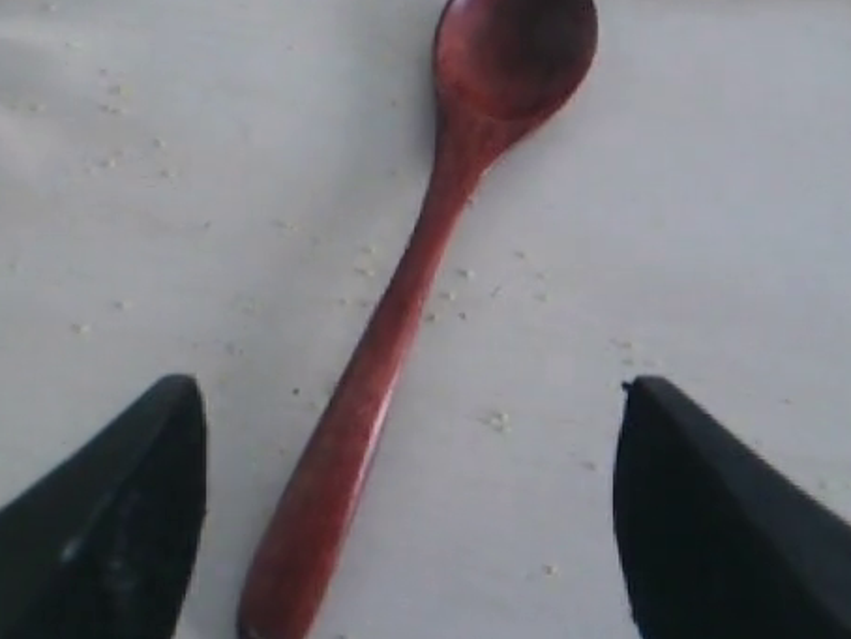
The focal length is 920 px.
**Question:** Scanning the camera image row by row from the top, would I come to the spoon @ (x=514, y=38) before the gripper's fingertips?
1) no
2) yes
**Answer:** 2) yes

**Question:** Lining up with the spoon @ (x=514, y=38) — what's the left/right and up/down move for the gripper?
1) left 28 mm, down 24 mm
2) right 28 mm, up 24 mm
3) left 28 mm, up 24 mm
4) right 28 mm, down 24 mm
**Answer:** 2) right 28 mm, up 24 mm

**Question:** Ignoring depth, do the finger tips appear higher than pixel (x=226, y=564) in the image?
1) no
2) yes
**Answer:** 2) yes

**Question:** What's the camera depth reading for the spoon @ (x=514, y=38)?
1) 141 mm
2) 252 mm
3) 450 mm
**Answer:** 2) 252 mm

